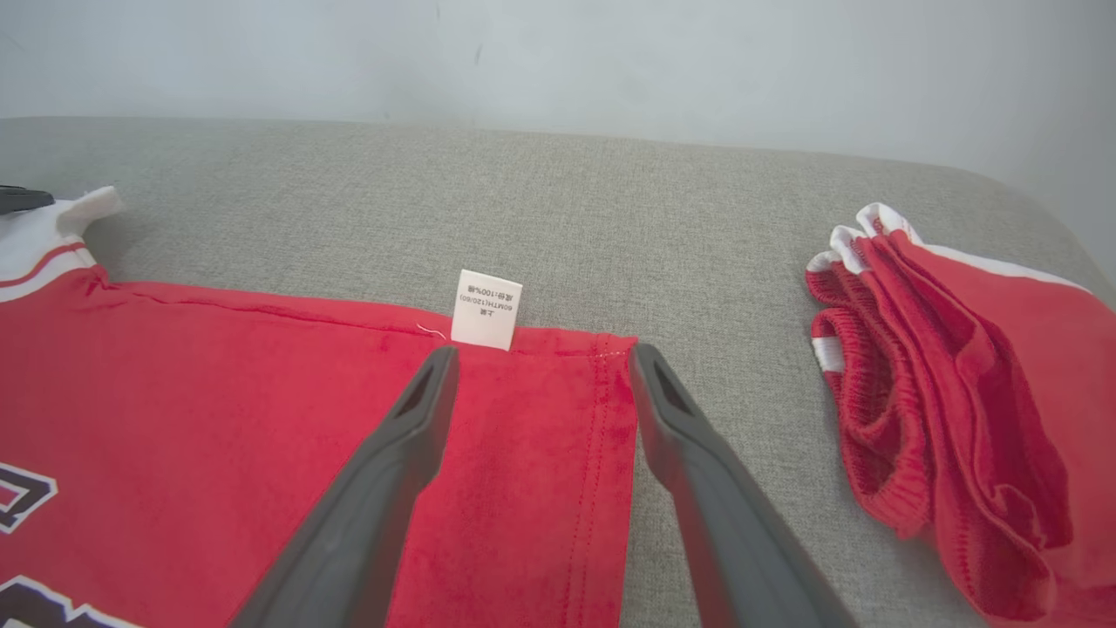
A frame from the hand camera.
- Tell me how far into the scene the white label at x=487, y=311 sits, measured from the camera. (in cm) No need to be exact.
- 18 cm.
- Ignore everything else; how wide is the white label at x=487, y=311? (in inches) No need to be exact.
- 1 in.
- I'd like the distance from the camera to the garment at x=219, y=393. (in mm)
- 176 mm.
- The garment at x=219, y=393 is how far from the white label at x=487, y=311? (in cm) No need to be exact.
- 12 cm.
